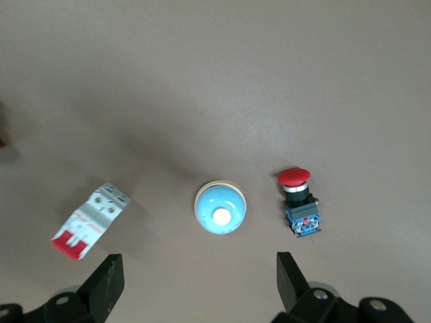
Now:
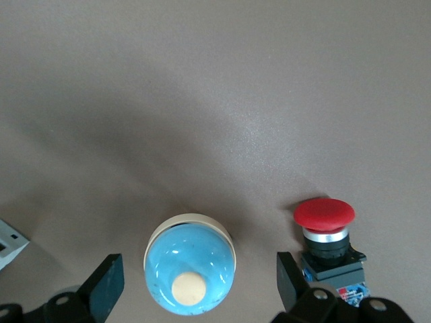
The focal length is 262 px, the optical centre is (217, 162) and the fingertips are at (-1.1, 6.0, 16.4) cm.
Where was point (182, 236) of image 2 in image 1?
[216, 192]
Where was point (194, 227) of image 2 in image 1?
[222, 187]
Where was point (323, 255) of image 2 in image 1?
[294, 199]
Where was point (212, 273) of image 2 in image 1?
[233, 209]
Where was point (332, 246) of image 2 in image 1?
[298, 194]
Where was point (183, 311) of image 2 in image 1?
[218, 230]
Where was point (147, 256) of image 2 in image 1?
[197, 203]
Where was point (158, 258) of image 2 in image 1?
[204, 203]
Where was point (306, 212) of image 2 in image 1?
[284, 176]
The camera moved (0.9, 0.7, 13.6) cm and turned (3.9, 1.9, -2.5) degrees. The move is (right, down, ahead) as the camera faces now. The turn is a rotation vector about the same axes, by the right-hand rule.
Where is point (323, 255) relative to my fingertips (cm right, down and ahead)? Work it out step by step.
Same point in image 1: (294, 199)
Lens distortion: small
With the camera's turn undone = (294, 199) rotated by (-3.9, -1.9, 2.5) degrees = (283, 220)
Disparity in x = 283 - 323 = -40 px
Pixels from centre = 283 - 217 = 66 px
Depth = (focal length · move right - pixels from centre · move ahead) / disparity = (262 · 0.9 - 66 · 13.6) / (-40) = (235.8 - 897.6) / (-40) = -661.8 / (-40) = 16.5 cm
Right of the camera = (x - centre x) · depth / focal length = (323 - 217) · 16.5 / 262 = 6.7 cm
Down from the camera = (y - centre y) · depth / focal length = (255 - 162) · 16.5 / 262 = 5.9 cm
From the fingertips = (right, down, depth) - fingertips = (6.7, 5.9, 16.5) - (-1.1, 6.0, 16.4) = (7.8, -0.1, 0.1) cm
Is that point where the fingertips would close? no
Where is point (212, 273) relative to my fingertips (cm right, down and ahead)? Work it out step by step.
Same point in image 1: (233, 209)
Lens distortion: small
With the camera's turn undone = (233, 209) rotated by (-3.9, -1.9, 2.5) degrees = (222, 228)
Disparity in y = 228 - 273 = -45 px
Pixels from centre = 228 - 162 = 66 px
Depth = (focal length · move down - pixels from centre · move ahead) / disparity = (262 · 0.7 - 66 · 13.6) / (-45) = (183.4 - 897.6) / (-45) = -714.2 / (-45) = 15.9 cm
Right of the camera = (x - centre x) · depth / focal length = (212 - 217) · 15.9 / 262 = -0.3 cm
Down from the camera = (y - centre y) · depth / focal length = (273 - 162) · 15.9 / 262 = 6.7 cm
From the fingertips = (right, down, depth) - fingertips = (-0.3, 6.7, 15.9) - (-1.1, 6.0, 16.4) = (0.8, 0.7, -0.5) cm
Is that point where the fingertips would close? yes
